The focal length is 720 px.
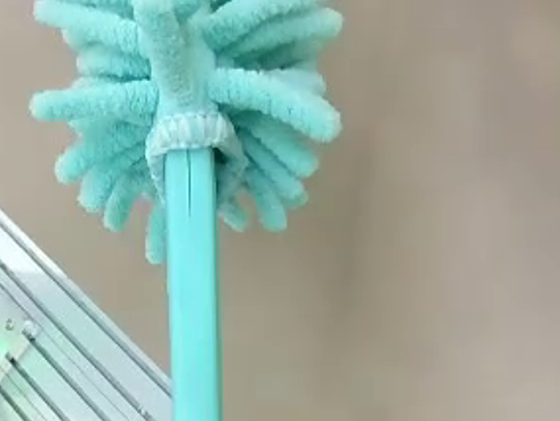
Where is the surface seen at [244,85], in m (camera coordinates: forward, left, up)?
(0.139, 0.006, 0.024)

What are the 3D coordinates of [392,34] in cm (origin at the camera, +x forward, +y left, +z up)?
(45.3, -7.4, 11.3)

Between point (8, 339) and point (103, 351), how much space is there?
106 millimetres

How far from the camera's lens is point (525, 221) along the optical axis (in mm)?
398

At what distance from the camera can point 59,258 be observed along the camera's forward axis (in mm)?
502

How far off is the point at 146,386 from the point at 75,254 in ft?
0.410

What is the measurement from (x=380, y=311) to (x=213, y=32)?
0.300 m

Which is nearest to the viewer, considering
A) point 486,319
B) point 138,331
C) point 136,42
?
point 136,42

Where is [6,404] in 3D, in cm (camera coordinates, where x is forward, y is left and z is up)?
(58.8, 24.0, -17.1)

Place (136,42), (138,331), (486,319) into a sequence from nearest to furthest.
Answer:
(136,42) → (486,319) → (138,331)

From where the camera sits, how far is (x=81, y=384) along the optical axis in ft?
1.857

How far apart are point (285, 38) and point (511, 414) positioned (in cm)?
29.8

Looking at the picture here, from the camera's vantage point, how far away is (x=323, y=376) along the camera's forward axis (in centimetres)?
41.8

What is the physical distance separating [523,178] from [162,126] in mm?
315

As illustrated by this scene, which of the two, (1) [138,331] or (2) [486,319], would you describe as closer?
(2) [486,319]

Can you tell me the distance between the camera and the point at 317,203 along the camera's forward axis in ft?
1.462

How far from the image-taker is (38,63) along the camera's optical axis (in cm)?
55.5

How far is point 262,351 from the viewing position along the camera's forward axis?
1.425ft

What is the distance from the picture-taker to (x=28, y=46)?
56.5 centimetres

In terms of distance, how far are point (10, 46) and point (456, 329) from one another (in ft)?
1.396

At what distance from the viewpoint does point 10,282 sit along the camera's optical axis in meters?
0.613

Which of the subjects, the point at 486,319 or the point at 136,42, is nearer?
the point at 136,42
